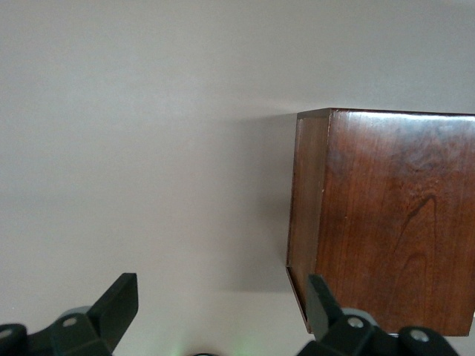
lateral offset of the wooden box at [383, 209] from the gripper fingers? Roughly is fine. 22 centimetres to the right.
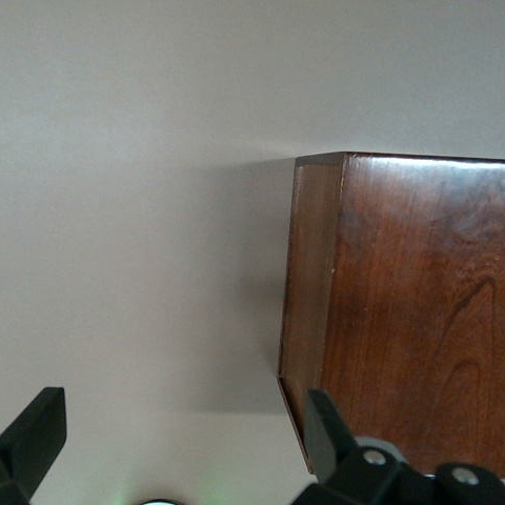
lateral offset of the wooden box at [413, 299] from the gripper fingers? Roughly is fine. 21 centimetres to the right.
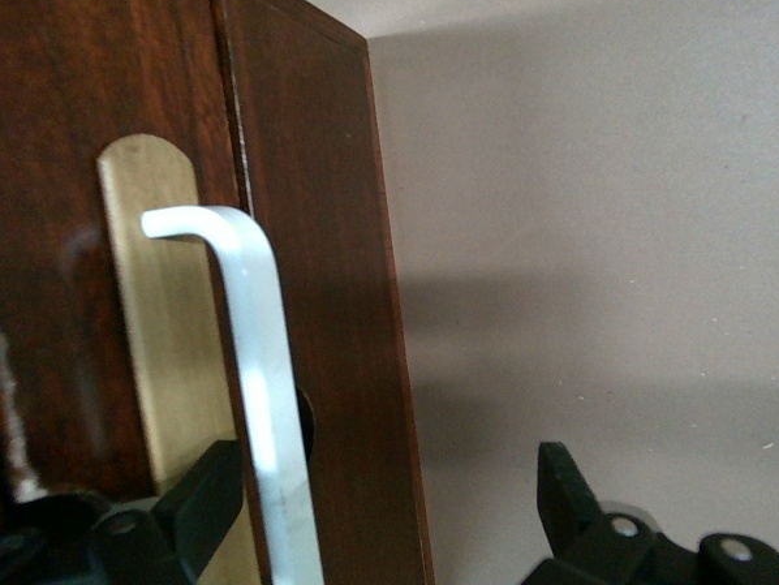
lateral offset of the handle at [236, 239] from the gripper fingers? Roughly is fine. 4 centimetres to the left.
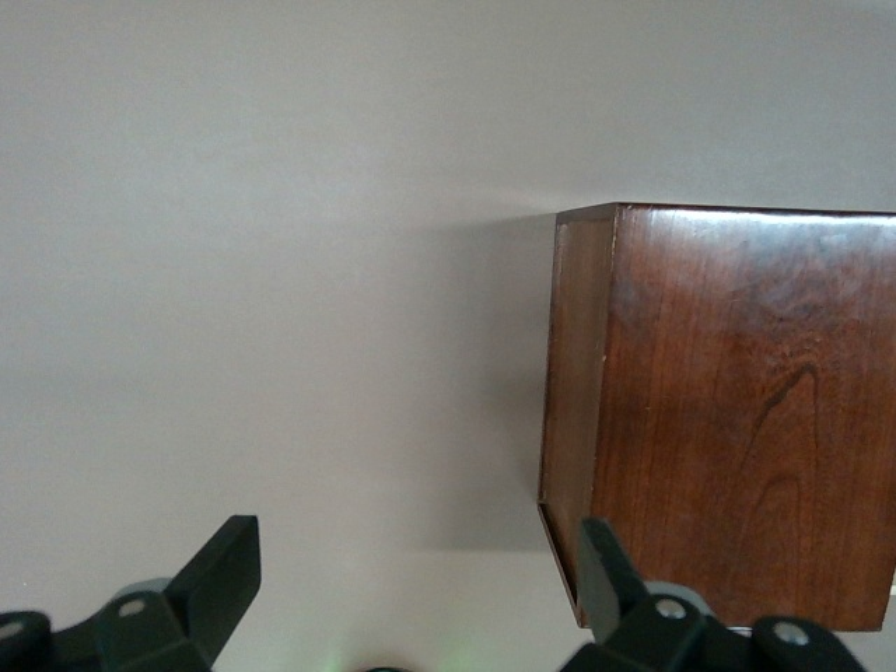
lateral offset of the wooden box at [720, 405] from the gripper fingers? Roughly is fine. 22 centimetres to the right.
